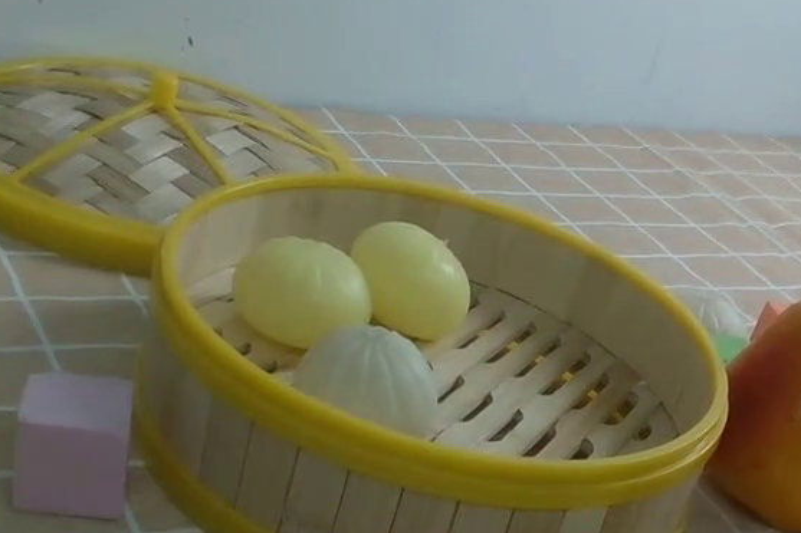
For a two-finger grasp, how wide is the pale pink cube @ (76, 405)? Answer in meters. Roughly is fine.
Answer:
0.03
If I'm looking through this camera, how far away is the basket @ (498, 525)? Answer in meters. Roughly is fine.
Answer:
0.41
Let me check the distance from the pale pink cube @ (76, 405) to the basket @ (498, 525). Answer in meters. Roughly is fine.
Answer:
0.14
